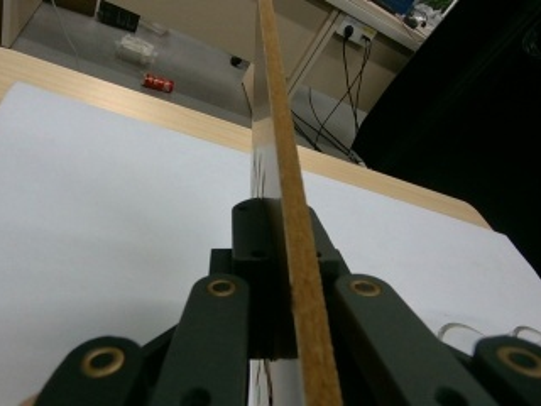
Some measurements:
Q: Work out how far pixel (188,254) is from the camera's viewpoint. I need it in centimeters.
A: ~27.0 cm
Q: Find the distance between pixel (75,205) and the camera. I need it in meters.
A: ~0.247 m
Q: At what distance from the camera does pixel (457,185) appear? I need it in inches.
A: ~59.1 in
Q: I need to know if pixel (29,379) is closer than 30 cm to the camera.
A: Yes
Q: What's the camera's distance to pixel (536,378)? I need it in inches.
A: ~2.1 in
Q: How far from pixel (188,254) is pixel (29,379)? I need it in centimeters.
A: ~12.6 cm
